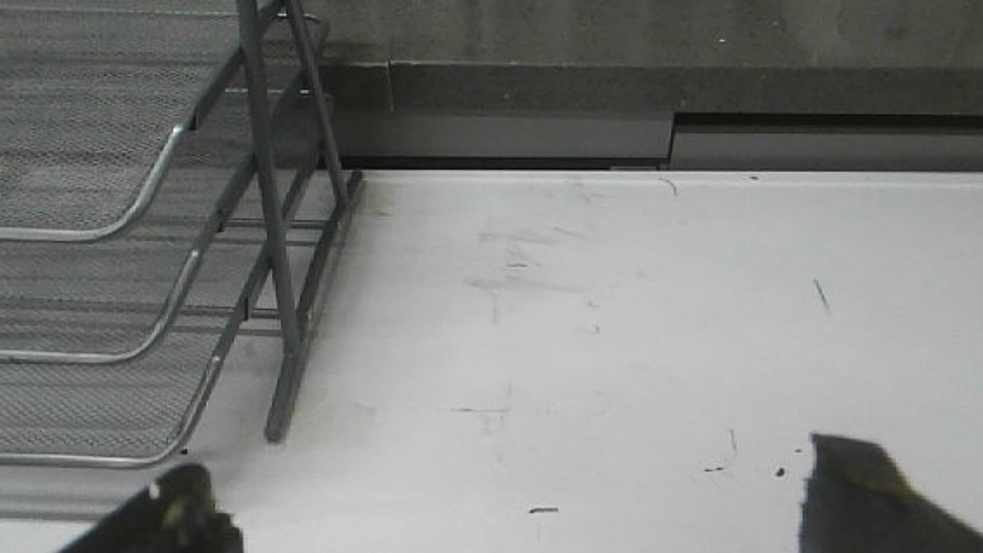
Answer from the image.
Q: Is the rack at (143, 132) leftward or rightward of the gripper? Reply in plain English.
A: The answer is left.
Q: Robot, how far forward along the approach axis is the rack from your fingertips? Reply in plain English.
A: Around 13.1in forward.
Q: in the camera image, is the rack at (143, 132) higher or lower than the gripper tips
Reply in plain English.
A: In the camera image, the rack at (143, 132) appears higher than the gripper tips.
